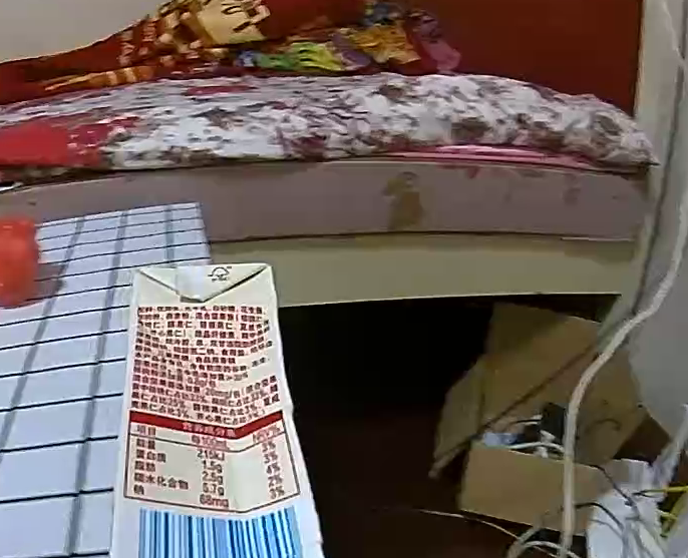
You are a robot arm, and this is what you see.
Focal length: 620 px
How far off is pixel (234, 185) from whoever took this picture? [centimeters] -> 71.0 cm
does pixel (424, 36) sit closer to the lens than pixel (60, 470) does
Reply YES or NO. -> NO
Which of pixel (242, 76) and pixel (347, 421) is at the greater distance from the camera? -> pixel (242, 76)
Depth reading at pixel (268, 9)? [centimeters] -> 137.2 cm
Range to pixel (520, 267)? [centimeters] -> 88.5 cm
